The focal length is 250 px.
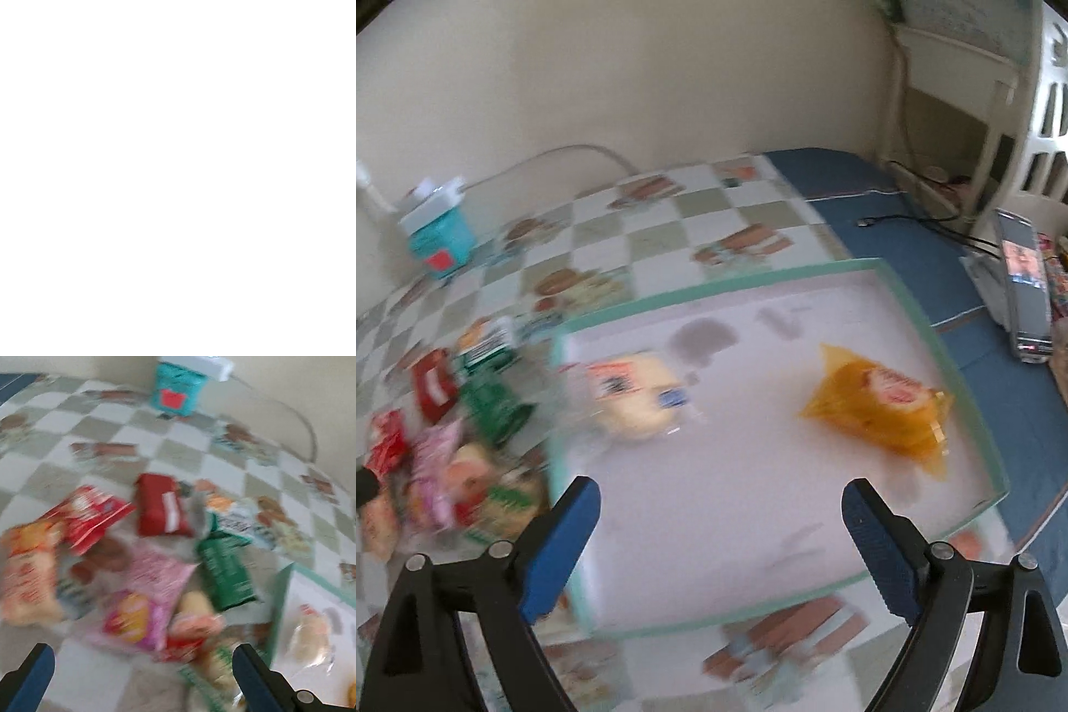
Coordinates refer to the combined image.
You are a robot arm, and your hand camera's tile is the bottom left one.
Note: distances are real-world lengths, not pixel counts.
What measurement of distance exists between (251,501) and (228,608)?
17.2 centimetres

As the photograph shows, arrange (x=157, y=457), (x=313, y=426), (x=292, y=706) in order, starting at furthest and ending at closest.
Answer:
(x=313, y=426) > (x=157, y=457) > (x=292, y=706)

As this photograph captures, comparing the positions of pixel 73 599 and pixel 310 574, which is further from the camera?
pixel 310 574

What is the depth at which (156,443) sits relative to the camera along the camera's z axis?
35.1cm

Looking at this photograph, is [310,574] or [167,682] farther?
[310,574]

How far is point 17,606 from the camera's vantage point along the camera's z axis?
0.166 metres

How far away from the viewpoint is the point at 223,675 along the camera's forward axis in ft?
0.604

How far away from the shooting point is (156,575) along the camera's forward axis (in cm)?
20.9

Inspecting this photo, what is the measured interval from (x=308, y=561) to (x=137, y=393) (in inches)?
16.57

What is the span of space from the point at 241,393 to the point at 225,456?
163 millimetres

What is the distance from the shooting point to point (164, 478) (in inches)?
11.08

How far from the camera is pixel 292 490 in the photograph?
1.289 feet

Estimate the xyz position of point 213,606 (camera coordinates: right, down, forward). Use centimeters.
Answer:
(3.7, 7.2, 24.0)

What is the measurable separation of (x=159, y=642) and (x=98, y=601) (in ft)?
0.243

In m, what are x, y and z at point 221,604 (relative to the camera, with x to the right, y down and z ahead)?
(0.044, 0.067, 0.229)

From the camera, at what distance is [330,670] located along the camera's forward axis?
24.6 centimetres

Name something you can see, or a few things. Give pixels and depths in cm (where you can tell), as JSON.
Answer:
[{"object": "white power strip", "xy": [193, 359]}, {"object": "pink packet", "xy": [155, 577], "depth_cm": 20.7}, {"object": "red packet", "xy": [161, 505], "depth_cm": 25.8}, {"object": "green packet", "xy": [225, 573], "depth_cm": 24.2}]

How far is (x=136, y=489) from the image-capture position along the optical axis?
0.296 m
